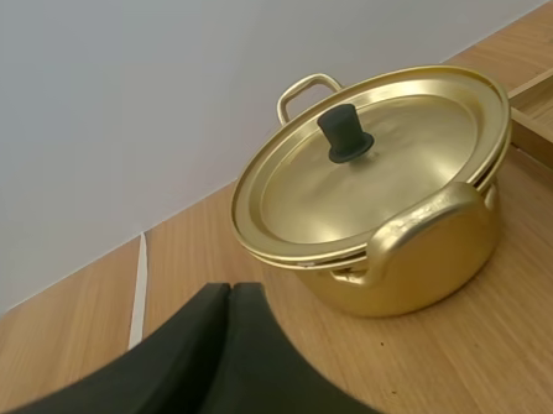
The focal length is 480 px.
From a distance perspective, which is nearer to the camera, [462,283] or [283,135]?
[462,283]

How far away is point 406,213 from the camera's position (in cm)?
18.7

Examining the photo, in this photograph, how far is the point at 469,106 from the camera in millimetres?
265

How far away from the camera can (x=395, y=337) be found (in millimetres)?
261

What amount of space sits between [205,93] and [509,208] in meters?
0.287

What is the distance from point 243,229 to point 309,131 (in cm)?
10.1

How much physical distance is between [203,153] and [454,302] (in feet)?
0.991

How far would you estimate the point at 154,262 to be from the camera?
1.500 ft

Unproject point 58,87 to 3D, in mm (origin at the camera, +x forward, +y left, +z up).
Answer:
(429, 193, 107)

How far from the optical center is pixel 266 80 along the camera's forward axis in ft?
1.506

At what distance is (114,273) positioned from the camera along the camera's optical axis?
0.483 m

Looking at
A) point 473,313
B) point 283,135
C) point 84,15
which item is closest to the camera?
point 473,313

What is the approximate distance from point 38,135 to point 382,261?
376 mm

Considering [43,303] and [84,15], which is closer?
[84,15]

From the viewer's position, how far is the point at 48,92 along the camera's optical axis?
42.9 cm

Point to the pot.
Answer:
(416, 250)

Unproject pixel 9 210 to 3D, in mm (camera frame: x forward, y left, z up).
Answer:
(480, 264, -4)

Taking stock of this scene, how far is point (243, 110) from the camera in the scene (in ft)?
1.541
